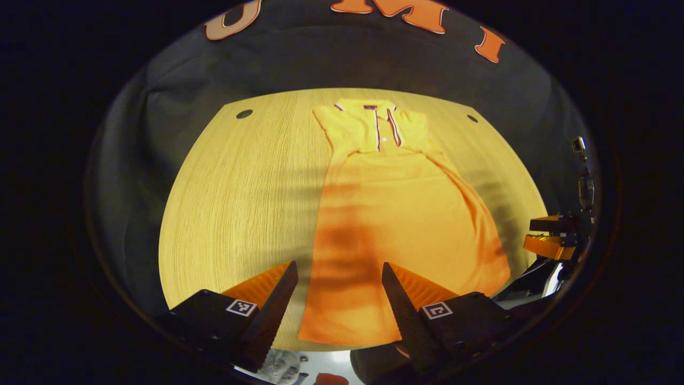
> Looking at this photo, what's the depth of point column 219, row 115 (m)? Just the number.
0.407
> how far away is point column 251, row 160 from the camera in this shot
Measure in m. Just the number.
0.284
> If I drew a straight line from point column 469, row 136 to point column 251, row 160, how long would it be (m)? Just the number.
0.591
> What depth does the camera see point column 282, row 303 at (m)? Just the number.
0.089
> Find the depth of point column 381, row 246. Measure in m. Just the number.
0.203
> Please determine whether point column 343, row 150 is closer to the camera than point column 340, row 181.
No.
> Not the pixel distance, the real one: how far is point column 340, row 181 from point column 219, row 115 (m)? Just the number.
0.519
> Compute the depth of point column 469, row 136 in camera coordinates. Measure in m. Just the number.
0.387
